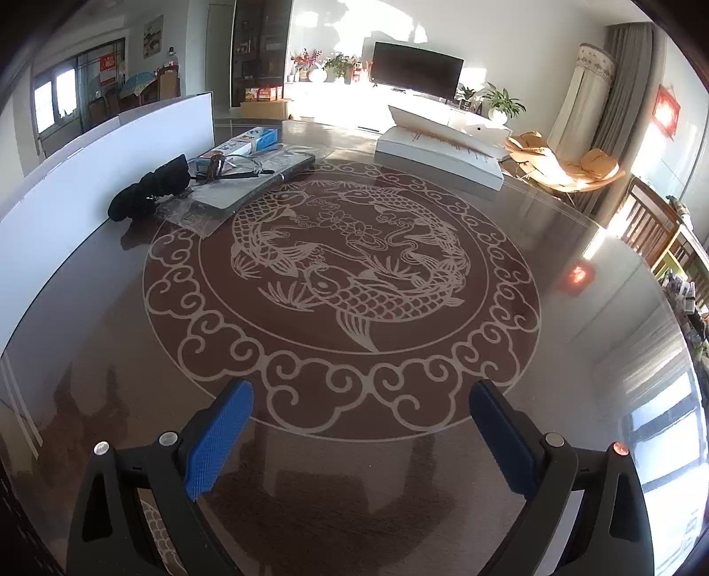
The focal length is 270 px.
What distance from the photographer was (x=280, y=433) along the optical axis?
11.5 cm

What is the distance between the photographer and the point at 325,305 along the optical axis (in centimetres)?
16.8

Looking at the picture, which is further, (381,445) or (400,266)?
(400,266)

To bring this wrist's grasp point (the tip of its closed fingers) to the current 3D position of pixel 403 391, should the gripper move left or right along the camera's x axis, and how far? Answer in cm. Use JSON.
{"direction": "right", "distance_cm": 2.3}

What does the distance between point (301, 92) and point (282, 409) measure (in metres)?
3.272

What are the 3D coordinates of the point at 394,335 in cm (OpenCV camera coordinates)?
(2.1, 1.9, 16.0)

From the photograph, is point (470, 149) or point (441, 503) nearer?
point (441, 503)

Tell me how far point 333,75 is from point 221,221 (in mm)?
3124

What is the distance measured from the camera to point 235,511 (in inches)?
3.38

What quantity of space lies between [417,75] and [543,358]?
303.2cm

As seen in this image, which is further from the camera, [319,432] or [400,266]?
[400,266]

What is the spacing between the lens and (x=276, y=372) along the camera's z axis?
135mm

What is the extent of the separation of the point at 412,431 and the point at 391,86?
123.82 inches

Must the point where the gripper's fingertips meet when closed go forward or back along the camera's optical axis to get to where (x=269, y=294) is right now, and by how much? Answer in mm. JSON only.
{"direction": "forward", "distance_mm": 38}

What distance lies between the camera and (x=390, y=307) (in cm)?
17.4

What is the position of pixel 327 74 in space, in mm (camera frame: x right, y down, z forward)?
(-347, -2522, 2183)

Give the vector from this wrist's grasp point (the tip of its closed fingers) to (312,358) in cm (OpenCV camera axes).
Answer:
(-2.6, -0.7, 1.4)

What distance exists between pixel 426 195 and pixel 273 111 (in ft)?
9.664

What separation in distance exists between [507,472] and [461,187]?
0.346 metres

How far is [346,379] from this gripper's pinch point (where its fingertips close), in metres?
0.012

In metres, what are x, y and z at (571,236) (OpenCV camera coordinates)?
(0.323, -0.102, 0.310)

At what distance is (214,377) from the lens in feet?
0.416

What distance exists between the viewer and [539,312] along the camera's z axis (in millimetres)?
191

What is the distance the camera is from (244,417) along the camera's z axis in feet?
0.323

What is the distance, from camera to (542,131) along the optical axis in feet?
6.204

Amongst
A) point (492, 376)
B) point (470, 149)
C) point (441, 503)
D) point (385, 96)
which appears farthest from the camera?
point (385, 96)

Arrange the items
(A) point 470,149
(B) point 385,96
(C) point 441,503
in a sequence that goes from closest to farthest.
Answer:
(C) point 441,503 < (A) point 470,149 < (B) point 385,96
